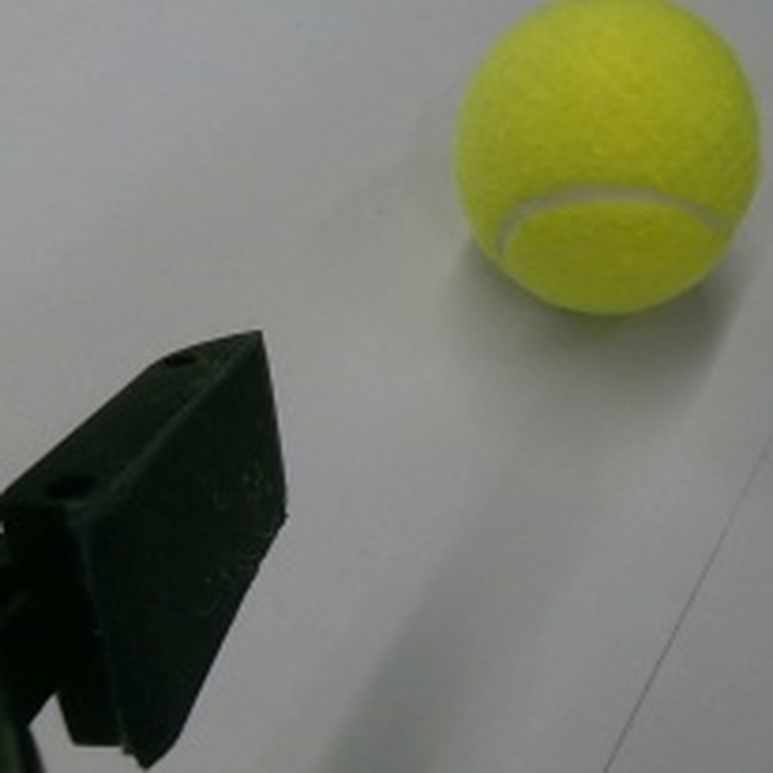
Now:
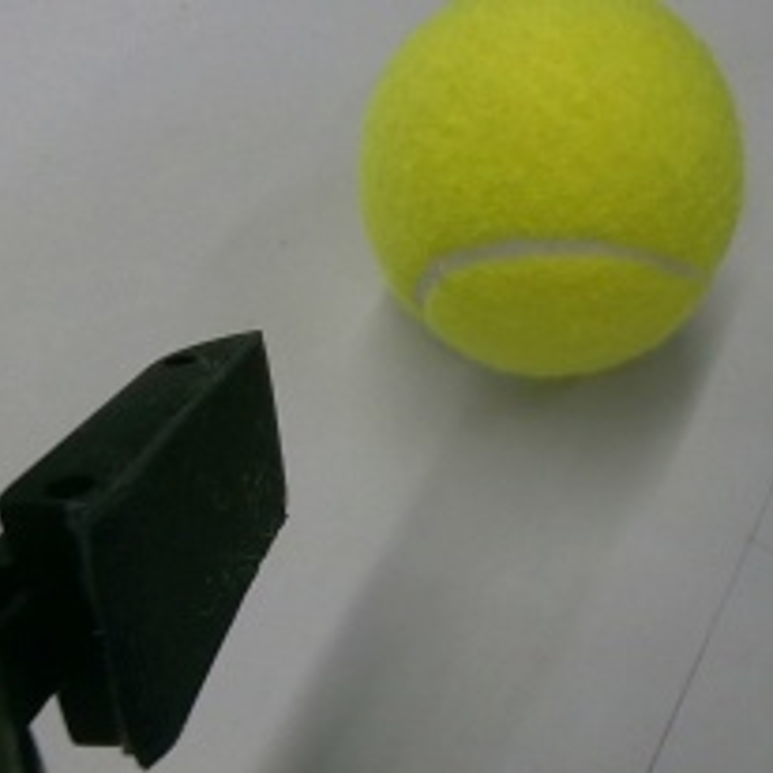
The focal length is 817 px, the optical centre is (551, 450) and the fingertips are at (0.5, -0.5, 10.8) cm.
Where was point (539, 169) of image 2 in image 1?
[603, 131]
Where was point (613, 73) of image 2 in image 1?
[661, 62]
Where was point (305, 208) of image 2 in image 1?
[396, 186]
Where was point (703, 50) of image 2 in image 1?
[729, 51]
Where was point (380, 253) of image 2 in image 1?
[470, 206]
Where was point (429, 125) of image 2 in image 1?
[519, 100]
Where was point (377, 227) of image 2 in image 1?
[470, 182]
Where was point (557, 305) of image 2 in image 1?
[612, 241]
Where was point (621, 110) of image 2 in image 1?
[666, 89]
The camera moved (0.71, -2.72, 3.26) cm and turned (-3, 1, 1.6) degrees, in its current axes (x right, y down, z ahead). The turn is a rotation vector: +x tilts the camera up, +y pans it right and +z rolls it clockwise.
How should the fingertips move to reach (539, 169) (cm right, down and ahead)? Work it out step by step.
Same point in image 1: (603, 131)
Lens distortion: small
With the camera's turn undone = (603, 131) rotated by (3, -1, -1.6) degrees = (580, 80)
Shift in y = 80 - 169 = -89 px
Pixels from centre = 80 - 450 = -370 px
Depth = (focal length * move down - pixels from centre * move ahead) / shift = (817 * (-2.72) - (-370) * 3.26) / (-89) = (-2222.24 - (-1206.2)) / (-89) = -1016.04 / (-89) = 11.4 cm
Right of the camera = (x - centre x) * depth / focal length = (539 - 551) * 11.4 / 817 = -0.2 cm
Down from the camera = (y - centre y) * depth / focal length = (169 - 450) * 11.4 / 817 = -3.9 cm
From the fingertips = (right, down, depth) - fingertips = (-0.2, -3.9, 11.4) - (0.5, -0.5, 10.8) = (-0.7, -3.4, 0.6) cm
Between the fingers? no
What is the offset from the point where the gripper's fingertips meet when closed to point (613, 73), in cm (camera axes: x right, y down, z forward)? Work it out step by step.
Same point in image 1: (661, 62)
Lens distortion: small
With the camera's turn undone = (661, 62) rotated by (3, -1, -1.6) degrees = (638, 6)
Shift in y = 6 - 73 = -67 px
Pixels from centre = 6 - 450 = -444 px
Depth = (focal length * move down - pixels from centre * move ahead) / shift = (817 * (-2.72) - (-444) * 3.26) / (-67) = (-2222.24 - (-1447.44)) / (-67) = -774.8 / (-67) = 11.6 cm
Right of the camera = (x - centre x) * depth / focal length = (613 - 551) * 11.6 / 817 = 0.9 cm
Down from the camera = (y - centre y) * depth / focal length = (73 - 450) * 11.6 / 817 = -5.4 cm
From the fingertips = (right, down, depth) - fingertips = (0.9, -5.4, 11.6) - (0.5, -0.5, 10.8) = (0.4, -4.9, 0.8) cm
Between the fingers? no
